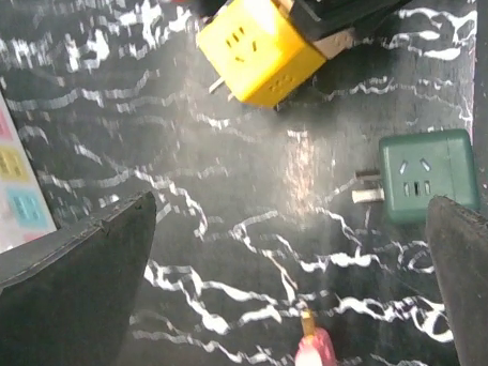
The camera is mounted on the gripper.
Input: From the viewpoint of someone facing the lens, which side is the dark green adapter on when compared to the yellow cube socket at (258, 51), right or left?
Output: left
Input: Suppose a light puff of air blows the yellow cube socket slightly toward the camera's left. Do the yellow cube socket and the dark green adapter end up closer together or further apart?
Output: further apart
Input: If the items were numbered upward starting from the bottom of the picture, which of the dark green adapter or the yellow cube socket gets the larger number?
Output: the yellow cube socket
